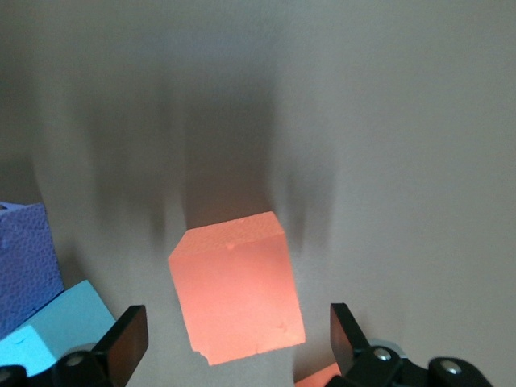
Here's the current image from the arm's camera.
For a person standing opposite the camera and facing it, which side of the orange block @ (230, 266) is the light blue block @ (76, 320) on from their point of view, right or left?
right
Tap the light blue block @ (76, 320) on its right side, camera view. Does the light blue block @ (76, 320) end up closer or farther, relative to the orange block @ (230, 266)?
farther
